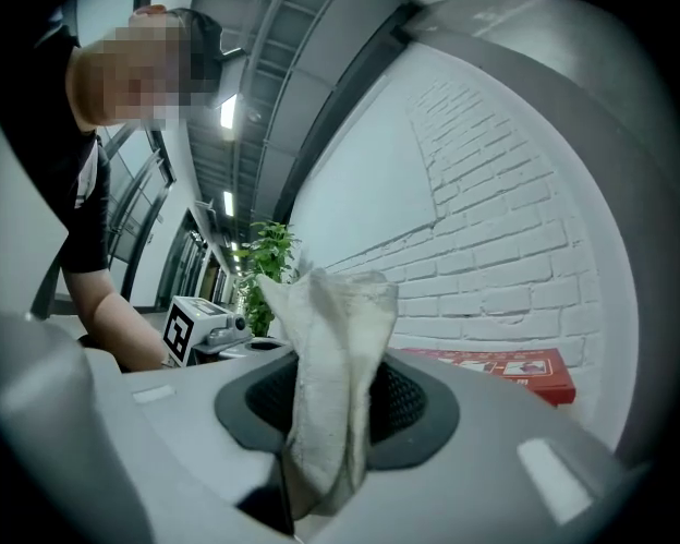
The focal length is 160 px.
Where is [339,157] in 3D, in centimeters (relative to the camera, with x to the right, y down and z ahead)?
(-0.6, -121.1, 152.3)

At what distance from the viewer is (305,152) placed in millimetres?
2233

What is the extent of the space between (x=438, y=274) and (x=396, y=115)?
108.9 cm

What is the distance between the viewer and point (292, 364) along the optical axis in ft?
0.274

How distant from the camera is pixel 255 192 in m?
3.017

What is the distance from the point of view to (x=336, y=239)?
3.762 feet

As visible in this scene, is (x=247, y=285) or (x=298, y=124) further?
(x=298, y=124)

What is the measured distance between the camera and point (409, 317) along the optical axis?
1.729ft

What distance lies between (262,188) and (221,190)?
53.53 inches

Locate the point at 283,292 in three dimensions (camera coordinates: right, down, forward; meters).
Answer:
(-0.038, 0.014, 0.107)

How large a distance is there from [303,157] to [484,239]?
2834 millimetres

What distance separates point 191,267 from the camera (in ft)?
11.809

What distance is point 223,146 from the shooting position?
7.318 ft

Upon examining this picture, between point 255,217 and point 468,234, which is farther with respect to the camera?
point 255,217

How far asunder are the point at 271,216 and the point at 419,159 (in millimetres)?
3861

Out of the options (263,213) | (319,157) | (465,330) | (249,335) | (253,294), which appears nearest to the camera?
(249,335)

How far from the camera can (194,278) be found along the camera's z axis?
372.5 cm

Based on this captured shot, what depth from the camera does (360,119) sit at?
1.314 meters

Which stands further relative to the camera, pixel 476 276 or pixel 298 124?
pixel 298 124

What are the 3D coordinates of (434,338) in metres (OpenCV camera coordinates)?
(0.278, 0.199, 0.432)

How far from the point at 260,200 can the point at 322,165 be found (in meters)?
1.892

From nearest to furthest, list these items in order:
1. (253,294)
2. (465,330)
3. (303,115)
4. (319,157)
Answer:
(465,330), (253,294), (303,115), (319,157)

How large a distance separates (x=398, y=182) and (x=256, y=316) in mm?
1410
